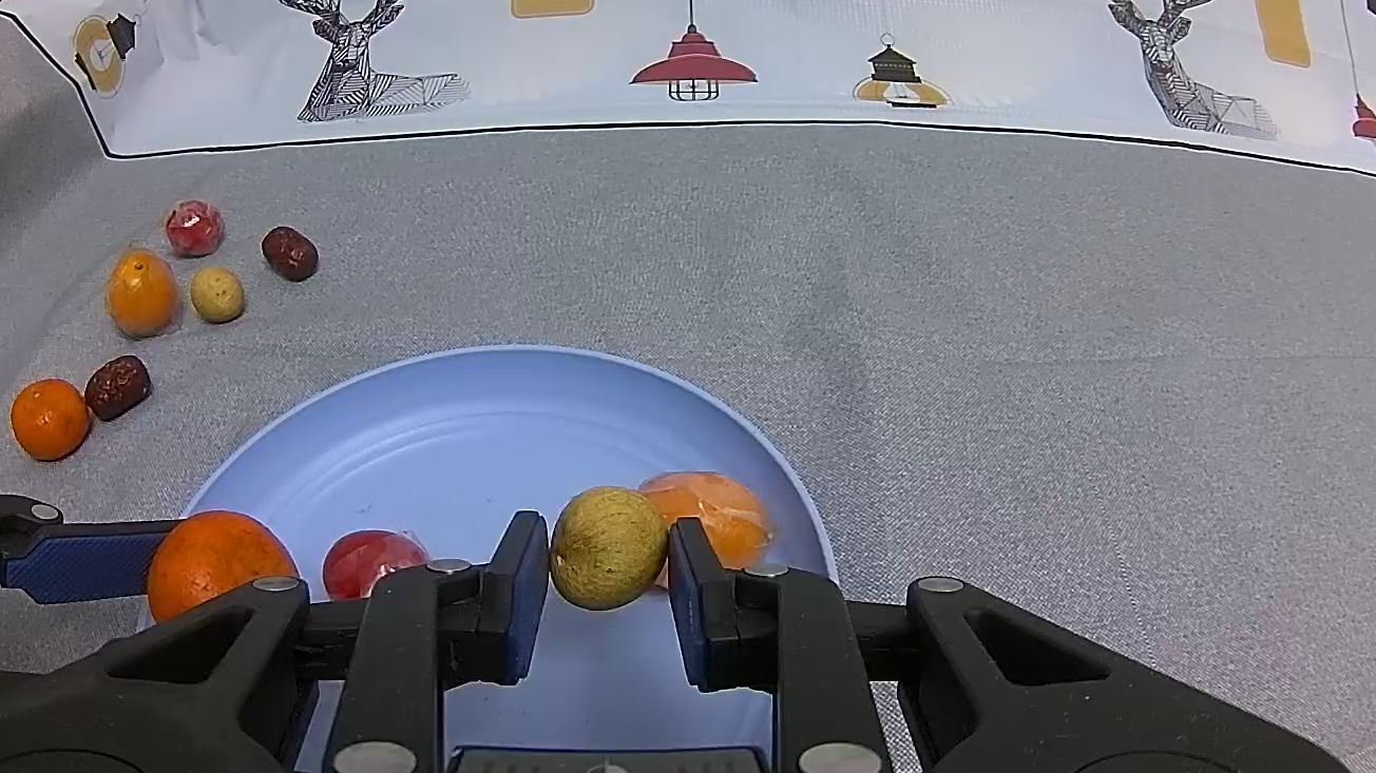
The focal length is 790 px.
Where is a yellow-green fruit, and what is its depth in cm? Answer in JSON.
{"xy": [607, 539], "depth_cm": 14.0}
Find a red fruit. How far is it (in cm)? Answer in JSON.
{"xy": [361, 554], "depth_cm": 20.5}
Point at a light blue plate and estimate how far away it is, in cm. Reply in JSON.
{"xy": [432, 449], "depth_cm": 26.8}
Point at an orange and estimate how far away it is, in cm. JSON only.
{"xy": [221, 548], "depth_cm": 15.9}
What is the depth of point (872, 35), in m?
0.50
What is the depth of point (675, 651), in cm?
20.8
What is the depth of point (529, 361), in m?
0.27
